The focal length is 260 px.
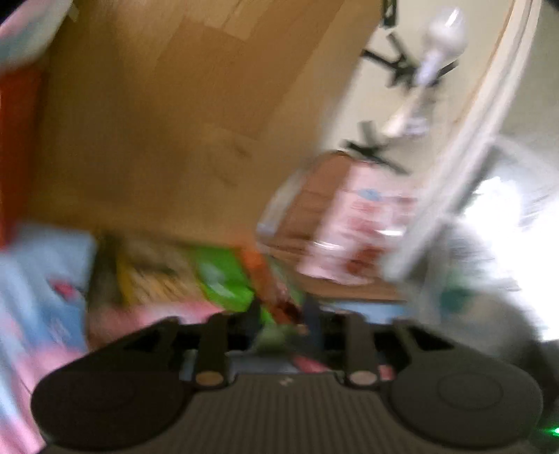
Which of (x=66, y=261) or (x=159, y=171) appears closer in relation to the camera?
(x=66, y=261)

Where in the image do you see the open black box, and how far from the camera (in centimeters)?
[105, 279], 17.8 centimeters

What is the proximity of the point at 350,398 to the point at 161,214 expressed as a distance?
38.9cm

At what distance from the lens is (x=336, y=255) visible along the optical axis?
1.515 feet

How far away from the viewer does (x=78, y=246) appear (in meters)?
0.25

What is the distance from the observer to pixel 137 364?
0.197ft

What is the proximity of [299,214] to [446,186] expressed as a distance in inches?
17.26

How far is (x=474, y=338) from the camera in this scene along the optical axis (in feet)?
1.72

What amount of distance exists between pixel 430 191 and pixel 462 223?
0.400 feet

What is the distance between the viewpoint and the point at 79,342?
0.17 m

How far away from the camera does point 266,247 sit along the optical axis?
0.49 m

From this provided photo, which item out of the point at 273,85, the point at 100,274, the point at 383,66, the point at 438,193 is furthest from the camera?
the point at 438,193

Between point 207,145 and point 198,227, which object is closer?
point 207,145

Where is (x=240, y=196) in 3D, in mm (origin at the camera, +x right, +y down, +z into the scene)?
(-74, -70, 414)

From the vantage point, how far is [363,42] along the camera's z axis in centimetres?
31.1

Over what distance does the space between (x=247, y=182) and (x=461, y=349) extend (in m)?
0.38

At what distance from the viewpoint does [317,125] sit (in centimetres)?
37.2

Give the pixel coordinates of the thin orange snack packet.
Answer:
(266,276)

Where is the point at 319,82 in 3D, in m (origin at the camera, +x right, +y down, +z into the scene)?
(0.049, -0.228, 0.324)
